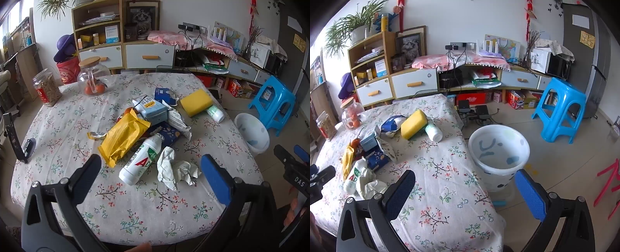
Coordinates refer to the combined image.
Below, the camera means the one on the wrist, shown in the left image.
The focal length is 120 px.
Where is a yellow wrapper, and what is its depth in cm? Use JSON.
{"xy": [124, 135], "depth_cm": 22.8}
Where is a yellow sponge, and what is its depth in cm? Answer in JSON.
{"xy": [196, 101], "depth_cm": 32.7}
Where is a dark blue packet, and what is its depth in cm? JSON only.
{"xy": [170, 135], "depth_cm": 26.7}
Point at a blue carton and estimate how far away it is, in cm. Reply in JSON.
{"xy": [152, 109], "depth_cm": 26.5}
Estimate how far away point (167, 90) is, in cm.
39.8
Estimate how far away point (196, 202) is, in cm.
18.0
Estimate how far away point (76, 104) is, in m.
0.371
